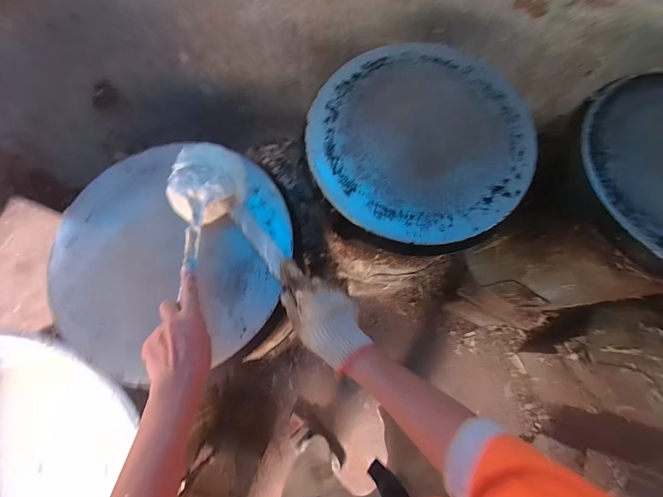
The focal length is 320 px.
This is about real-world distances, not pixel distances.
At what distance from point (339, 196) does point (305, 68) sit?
29.29 inches

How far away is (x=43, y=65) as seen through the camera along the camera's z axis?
0.640 m

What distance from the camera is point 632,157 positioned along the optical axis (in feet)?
1.921

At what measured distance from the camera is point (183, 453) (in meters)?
0.326

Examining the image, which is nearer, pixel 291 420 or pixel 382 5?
pixel 382 5

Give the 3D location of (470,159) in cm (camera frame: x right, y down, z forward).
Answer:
(22.5, -14.5, 52.2)

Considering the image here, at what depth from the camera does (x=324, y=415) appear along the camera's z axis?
1.193 m

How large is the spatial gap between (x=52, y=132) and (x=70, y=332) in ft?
1.621

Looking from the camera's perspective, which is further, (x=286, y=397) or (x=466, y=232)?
(x=286, y=397)

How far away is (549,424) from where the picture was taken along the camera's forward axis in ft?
3.825

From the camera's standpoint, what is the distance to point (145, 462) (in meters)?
0.304

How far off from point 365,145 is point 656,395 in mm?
866

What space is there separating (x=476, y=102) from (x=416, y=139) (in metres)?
0.130

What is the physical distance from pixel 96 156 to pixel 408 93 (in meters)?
0.797

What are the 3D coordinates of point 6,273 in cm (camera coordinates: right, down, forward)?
(-138.2, 10.5, 136.4)

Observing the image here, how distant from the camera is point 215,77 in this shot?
978 mm

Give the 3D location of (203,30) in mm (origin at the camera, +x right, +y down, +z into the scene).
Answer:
(-341, -582, 856)

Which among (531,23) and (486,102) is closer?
(486,102)

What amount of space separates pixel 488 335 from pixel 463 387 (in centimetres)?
21.7

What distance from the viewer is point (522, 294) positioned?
0.832 metres

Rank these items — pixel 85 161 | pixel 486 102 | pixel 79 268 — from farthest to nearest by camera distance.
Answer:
pixel 85 161 > pixel 486 102 > pixel 79 268

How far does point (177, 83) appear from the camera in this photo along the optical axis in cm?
92.6

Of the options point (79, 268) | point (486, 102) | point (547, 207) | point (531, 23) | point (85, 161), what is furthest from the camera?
point (85, 161)
